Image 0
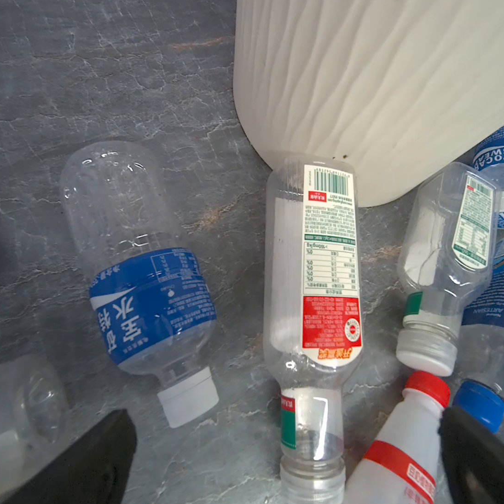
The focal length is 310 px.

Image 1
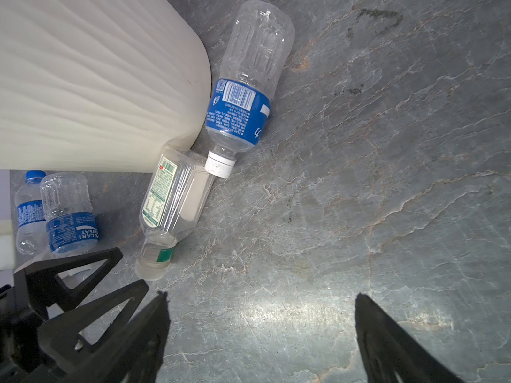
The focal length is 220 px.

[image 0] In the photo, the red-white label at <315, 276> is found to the right of the gripper.
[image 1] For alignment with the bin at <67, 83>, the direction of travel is left.
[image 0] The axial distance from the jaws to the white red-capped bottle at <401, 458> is 6.4 centimeters.
